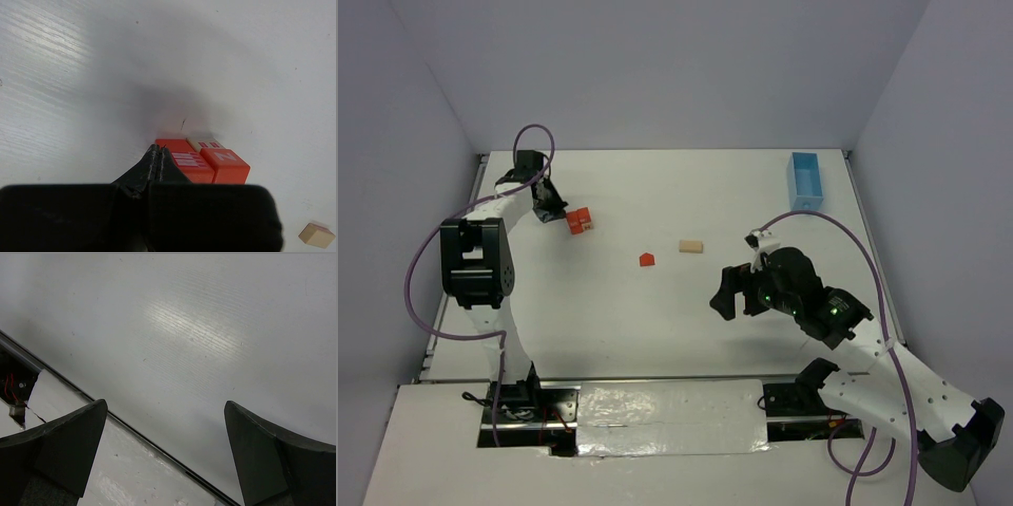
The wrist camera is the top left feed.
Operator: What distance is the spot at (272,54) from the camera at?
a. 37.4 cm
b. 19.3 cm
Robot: b
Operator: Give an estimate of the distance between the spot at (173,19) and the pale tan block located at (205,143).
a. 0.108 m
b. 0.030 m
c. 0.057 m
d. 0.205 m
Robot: a
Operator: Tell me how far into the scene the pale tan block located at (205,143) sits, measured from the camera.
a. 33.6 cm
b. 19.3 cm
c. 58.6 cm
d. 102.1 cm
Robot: b
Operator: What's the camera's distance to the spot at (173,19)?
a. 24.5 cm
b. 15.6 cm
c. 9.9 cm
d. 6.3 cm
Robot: b
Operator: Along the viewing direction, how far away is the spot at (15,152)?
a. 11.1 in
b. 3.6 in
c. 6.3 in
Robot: c
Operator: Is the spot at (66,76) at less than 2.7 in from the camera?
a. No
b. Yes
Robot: a
